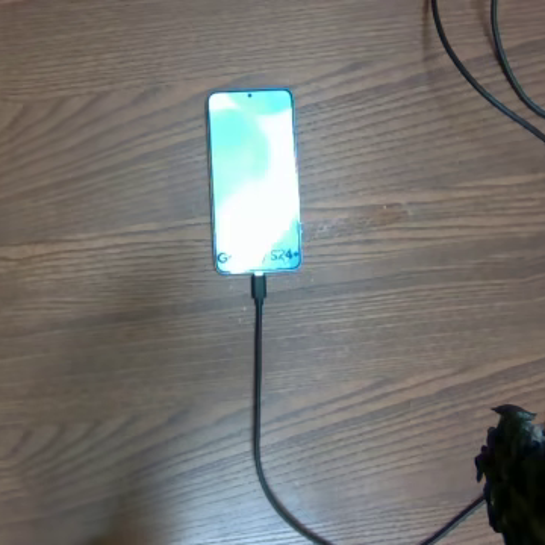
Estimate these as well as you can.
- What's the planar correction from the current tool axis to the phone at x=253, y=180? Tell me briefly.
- You'd move 1.2 in to the right and 1.7 in down.
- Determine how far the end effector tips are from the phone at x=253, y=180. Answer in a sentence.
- Right now, the phone at x=253, y=180 is 13.8 in from the gripper tips.
